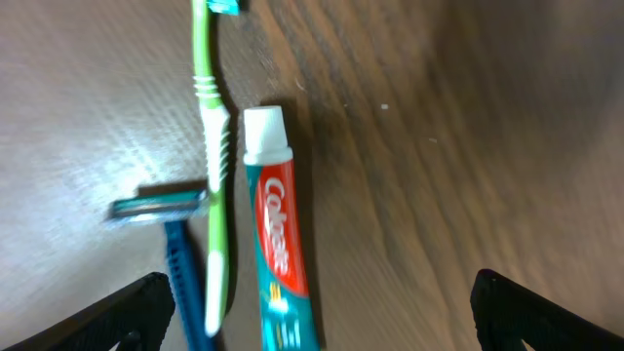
Is the gripper pointing at the green toothbrush tightly enough, meaning within 2 cm? Write 1 for yes and 0 for no.
0

which way in the cam pic up or down so the jaws face the toothpaste tube
Down.

How far must you still advance to be level with the green toothbrush? Answer in centimeters.
Around 6.4 cm.

Does the toothpaste tube appear on the left or right relative to the tool tip?
Left.

